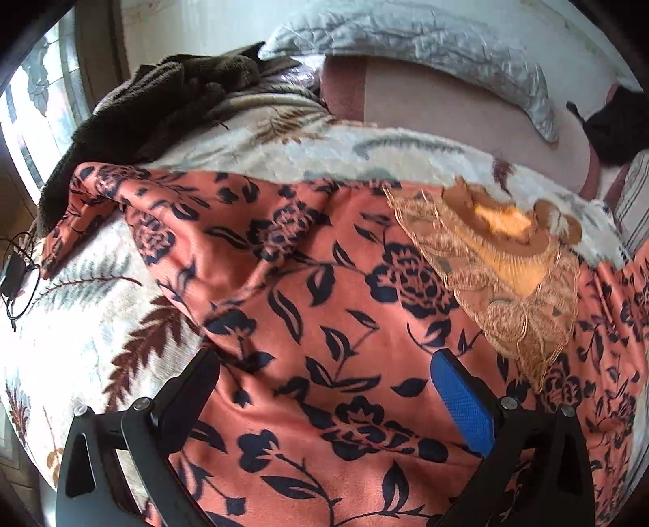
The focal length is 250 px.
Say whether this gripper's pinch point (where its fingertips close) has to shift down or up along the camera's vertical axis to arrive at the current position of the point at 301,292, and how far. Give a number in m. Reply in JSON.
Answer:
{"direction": "up", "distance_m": 0.026}

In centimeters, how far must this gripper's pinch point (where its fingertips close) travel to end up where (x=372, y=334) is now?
3.2

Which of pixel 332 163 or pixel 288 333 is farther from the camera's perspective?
pixel 332 163

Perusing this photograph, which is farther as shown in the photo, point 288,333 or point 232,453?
point 288,333

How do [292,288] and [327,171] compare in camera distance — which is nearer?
[292,288]

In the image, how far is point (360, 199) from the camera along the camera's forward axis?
227mm

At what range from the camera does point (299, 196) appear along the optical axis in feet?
0.695

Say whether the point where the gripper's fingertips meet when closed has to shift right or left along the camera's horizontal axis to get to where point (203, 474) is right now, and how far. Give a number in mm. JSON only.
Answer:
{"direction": "left", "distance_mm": 62}

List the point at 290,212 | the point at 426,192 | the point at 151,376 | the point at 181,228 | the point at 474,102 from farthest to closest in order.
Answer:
1. the point at 474,102
2. the point at 426,192
3. the point at 290,212
4. the point at 181,228
5. the point at 151,376

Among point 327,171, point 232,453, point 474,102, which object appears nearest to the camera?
point 232,453

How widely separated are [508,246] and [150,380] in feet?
1.045

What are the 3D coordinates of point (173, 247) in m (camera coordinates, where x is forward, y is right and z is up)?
(0.162, -0.113, 0.024)

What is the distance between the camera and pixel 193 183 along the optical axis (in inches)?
7.84

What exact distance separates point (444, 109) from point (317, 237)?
417 millimetres

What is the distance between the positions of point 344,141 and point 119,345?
0.370 meters

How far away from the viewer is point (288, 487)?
90 mm

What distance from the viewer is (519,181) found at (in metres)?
0.317

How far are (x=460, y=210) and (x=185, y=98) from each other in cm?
50.1

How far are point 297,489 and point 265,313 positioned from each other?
0.337ft

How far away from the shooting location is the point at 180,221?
0.159m

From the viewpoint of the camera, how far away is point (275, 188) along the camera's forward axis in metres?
0.232

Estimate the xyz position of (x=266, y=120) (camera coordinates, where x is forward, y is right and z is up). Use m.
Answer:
(0.352, -0.097, 0.269)

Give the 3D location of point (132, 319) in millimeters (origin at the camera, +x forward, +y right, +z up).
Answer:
(139, -138, -29)

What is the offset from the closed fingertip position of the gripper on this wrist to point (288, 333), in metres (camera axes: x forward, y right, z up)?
(0.010, -0.020, 0.003)

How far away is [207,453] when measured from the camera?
9.6 centimetres

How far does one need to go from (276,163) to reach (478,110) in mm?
412

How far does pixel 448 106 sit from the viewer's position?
35.1 centimetres
